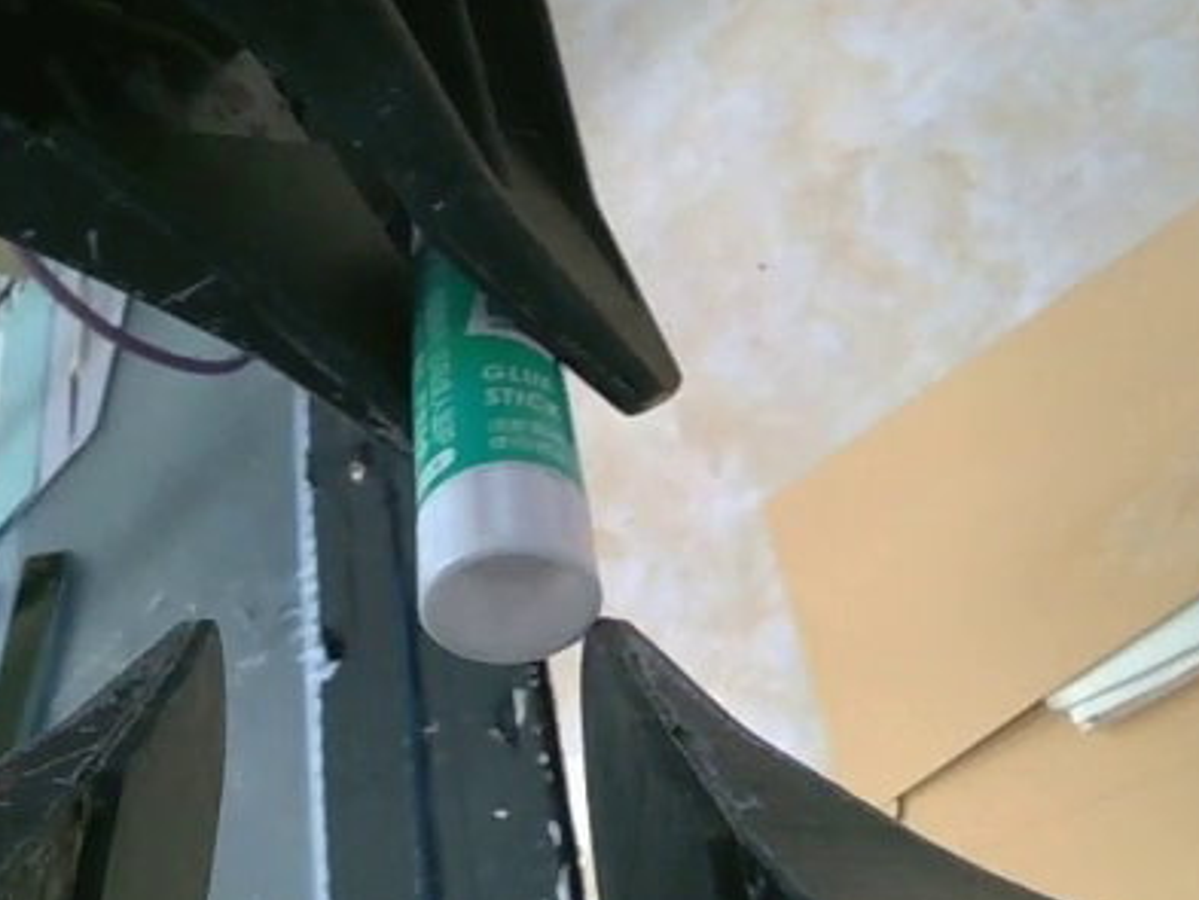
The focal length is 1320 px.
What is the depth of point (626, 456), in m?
0.42
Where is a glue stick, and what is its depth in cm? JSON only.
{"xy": [498, 468], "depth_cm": 14.1}
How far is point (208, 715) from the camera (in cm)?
13.0
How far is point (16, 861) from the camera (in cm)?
8.0
